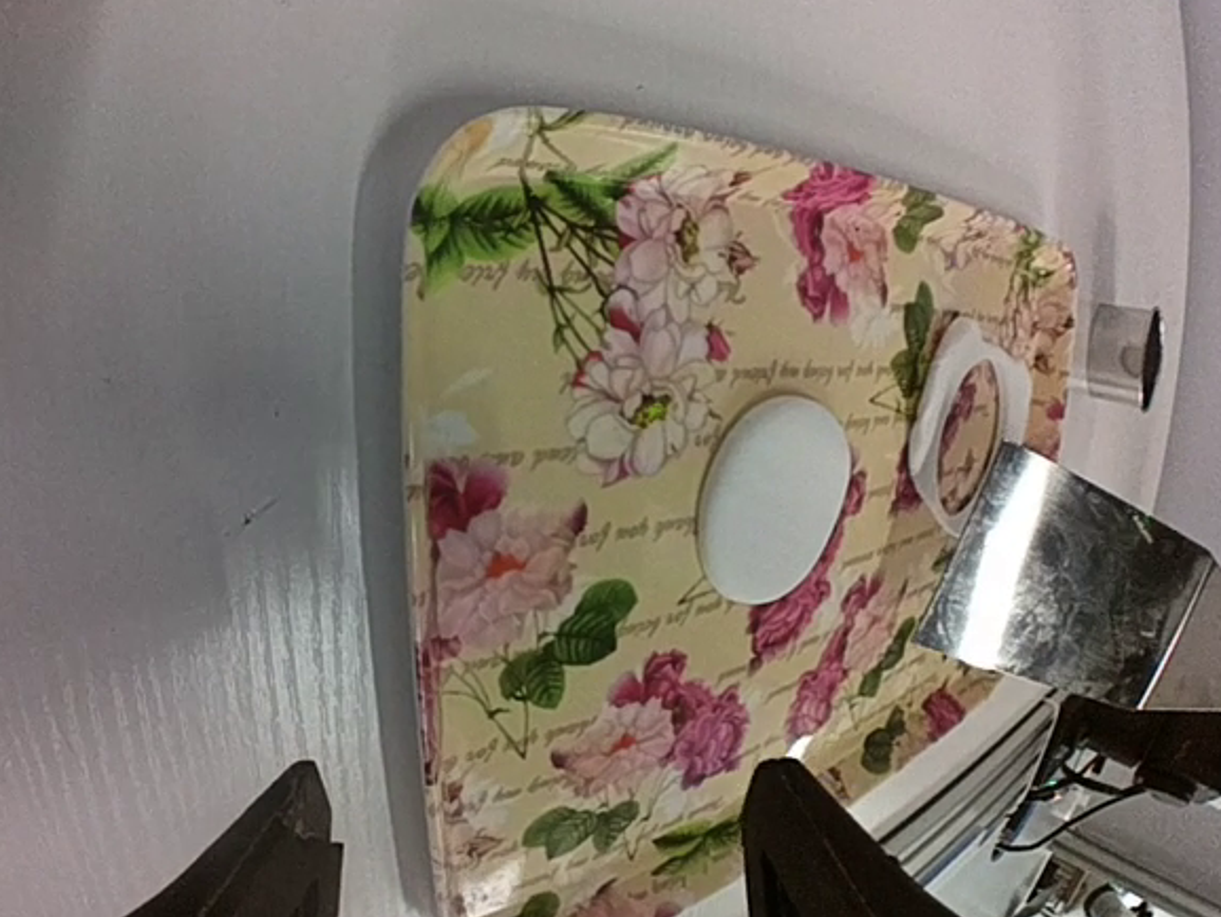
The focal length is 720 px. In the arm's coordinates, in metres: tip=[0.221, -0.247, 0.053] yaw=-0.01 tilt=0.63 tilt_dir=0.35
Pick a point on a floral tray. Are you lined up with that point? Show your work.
Floral tray: pixel (622, 282)
Going straight down, the gripper lands at: (415, 658)
Error right in the image ≈ 0.049 m
Error up in the image ≈ 0.069 m
Image right, in the arm's axes = (cos(yaw), sin(yaw)) = (cos(-0.01), sin(-0.01)) = (1.000, -0.010)
Image up, in the arm's axes = (-sin(yaw), cos(yaw)) = (0.010, 1.000)
Move = error right × image right + error up × image up = 0.049 × (1.000, -0.010) + 0.069 × (0.010, 1.000) = (0.050, 0.069) m
Goal = tip + move = (0.221, -0.247) + (0.050, 0.069) = (0.271, -0.178) m
Length of the move = √(0.050² + 0.069²) = 0.085 m
Lined up (within 0.02 m)? 0.085 ≥ 0.02, so no
